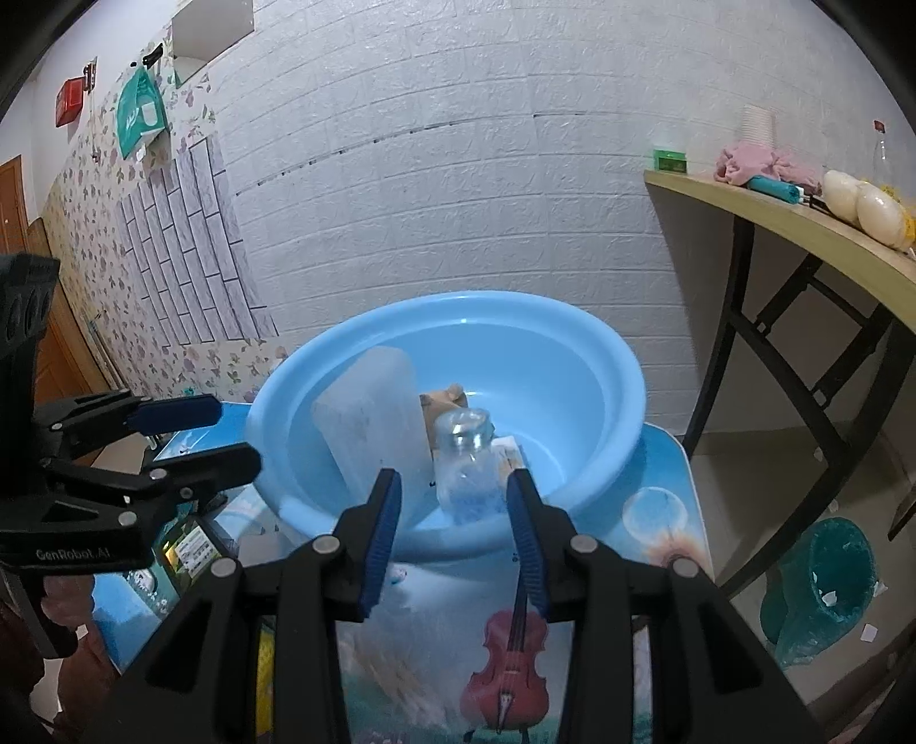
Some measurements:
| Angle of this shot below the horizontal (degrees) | 33 |
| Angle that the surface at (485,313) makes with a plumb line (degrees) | 31 |
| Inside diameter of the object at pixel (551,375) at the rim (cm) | 23.8 |
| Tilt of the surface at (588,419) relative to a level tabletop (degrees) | 73 |
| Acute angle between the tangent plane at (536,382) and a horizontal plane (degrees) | 66 |
